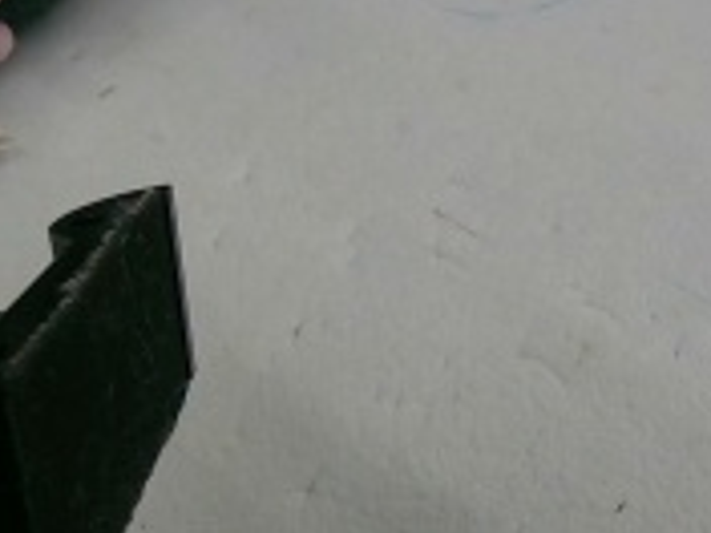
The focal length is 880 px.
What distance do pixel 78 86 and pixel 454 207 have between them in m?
0.09

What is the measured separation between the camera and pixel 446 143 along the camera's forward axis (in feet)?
0.68

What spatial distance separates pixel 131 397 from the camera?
0.309 feet

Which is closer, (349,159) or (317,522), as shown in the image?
(317,522)

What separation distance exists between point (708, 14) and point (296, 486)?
17.9 cm

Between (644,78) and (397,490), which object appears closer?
(397,490)

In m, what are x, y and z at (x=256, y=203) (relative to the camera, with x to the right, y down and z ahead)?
(-0.021, -0.014, 0.194)

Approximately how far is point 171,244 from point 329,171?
3.66 inches

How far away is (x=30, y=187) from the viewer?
194 mm

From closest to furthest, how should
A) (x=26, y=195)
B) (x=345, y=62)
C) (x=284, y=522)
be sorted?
1. (x=284, y=522)
2. (x=26, y=195)
3. (x=345, y=62)

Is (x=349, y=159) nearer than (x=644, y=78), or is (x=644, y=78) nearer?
(x=349, y=159)

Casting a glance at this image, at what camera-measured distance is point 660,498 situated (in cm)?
15.6

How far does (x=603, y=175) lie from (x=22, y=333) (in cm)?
15.5

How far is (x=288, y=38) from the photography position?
22.7 centimetres

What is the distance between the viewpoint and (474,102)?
216 millimetres

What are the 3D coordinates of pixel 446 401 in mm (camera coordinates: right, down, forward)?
(18, 26, 167)

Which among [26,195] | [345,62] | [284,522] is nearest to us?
[284,522]

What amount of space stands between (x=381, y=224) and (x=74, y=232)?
101mm

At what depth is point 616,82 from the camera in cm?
22.3

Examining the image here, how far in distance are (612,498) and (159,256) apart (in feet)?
0.32

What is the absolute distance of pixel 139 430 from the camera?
0.10 meters

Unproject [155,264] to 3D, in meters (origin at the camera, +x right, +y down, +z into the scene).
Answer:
(-0.023, 0.000, 0.103)

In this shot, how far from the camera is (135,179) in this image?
19.7cm
